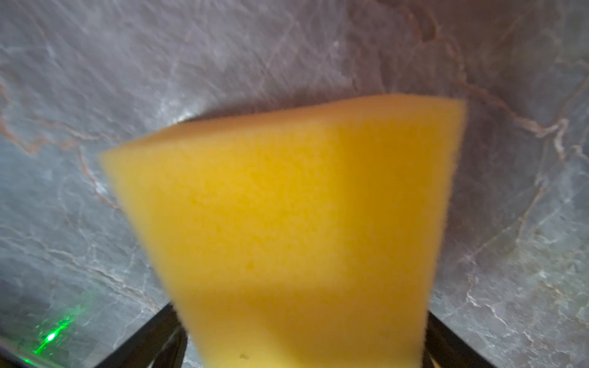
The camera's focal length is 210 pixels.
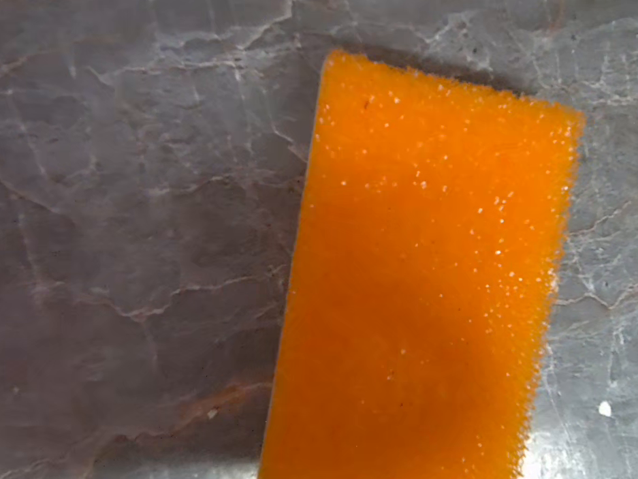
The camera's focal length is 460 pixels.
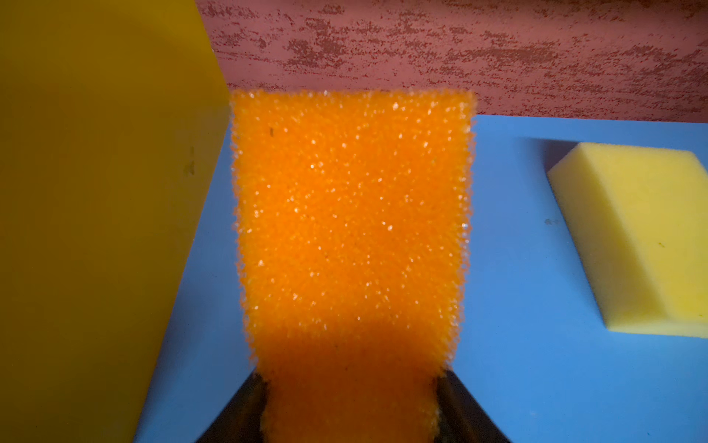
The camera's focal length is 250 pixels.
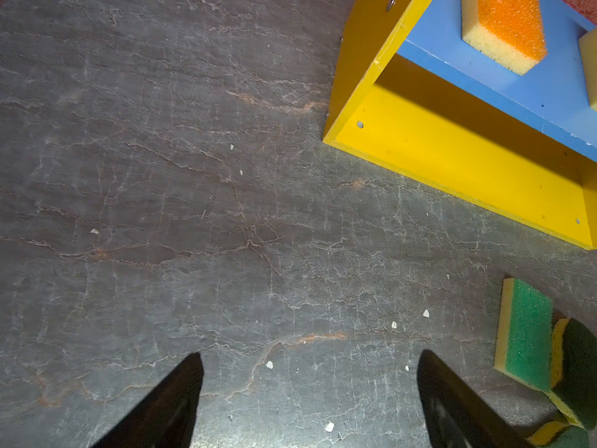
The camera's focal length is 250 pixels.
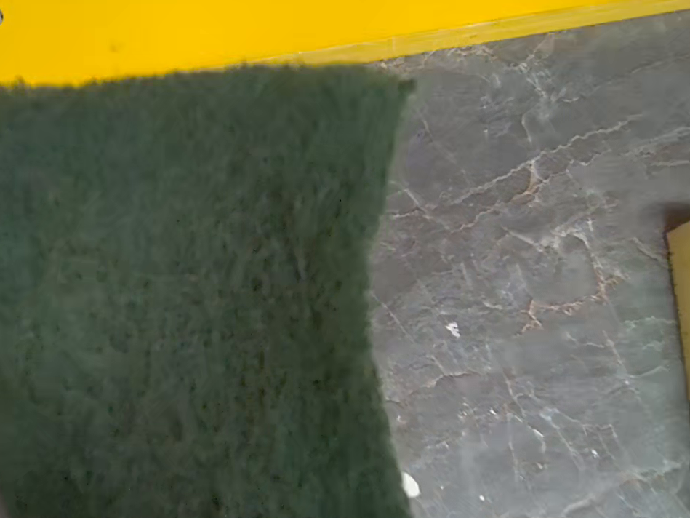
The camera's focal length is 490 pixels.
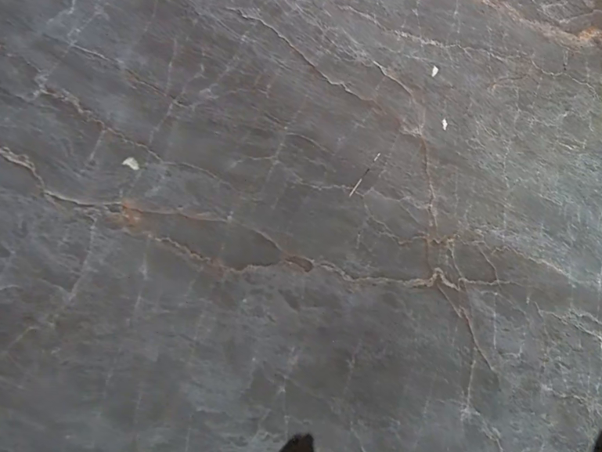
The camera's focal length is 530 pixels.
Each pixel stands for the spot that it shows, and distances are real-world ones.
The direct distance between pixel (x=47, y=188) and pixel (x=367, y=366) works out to 5.3 inches.
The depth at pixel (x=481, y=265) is 9.3 inches.
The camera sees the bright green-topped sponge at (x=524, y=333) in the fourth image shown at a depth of 12.1 inches.
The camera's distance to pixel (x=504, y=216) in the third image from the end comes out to 14.9 inches.
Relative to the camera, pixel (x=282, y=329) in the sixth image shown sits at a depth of 8.7 inches.
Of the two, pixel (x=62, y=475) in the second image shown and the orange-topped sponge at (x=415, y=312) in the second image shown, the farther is pixel (x=62, y=475) in the second image shown.
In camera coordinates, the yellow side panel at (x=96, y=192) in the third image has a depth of 3.3 inches.
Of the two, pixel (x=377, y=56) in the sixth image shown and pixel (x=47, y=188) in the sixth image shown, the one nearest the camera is pixel (x=47, y=188) in the sixth image shown.
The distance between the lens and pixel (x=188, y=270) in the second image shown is 5.3 inches.
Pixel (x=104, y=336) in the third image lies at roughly 3.5 inches from the camera.
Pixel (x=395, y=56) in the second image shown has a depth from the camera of 5.3 inches.
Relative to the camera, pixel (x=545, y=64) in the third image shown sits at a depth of 11.8 inches.
